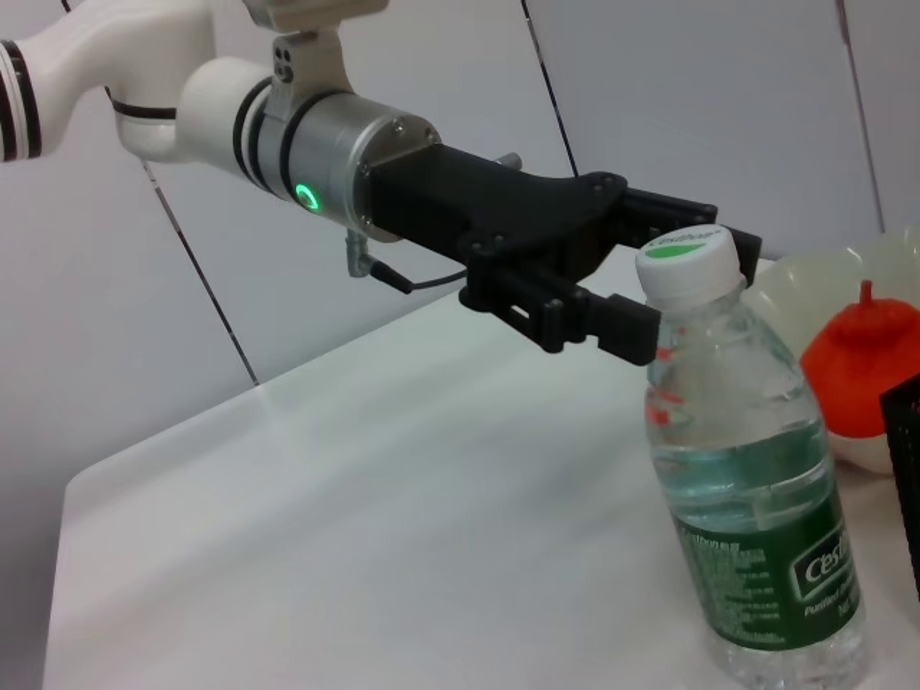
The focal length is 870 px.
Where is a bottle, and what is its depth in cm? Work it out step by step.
Position in the image: (755, 496)
Edges: (660, 482), (827, 445)
Size in the image = √((827 - 660)² + (482 - 445)²) = 171 px
Real size ≈ 5.8 cm
Depth = focal length × real size / size in the image = 870 × 5.8 / 171 = 29.5 cm
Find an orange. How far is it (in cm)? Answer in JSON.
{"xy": [863, 361], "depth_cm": 42.1}
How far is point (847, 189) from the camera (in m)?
0.61
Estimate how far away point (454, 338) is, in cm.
80.3
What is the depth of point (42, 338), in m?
0.80
